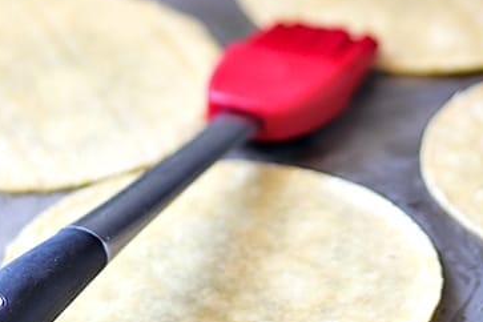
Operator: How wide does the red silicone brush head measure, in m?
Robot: 0.041m
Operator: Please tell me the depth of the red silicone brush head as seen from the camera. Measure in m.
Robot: 0.910m
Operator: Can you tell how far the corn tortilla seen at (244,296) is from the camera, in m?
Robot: 0.842m
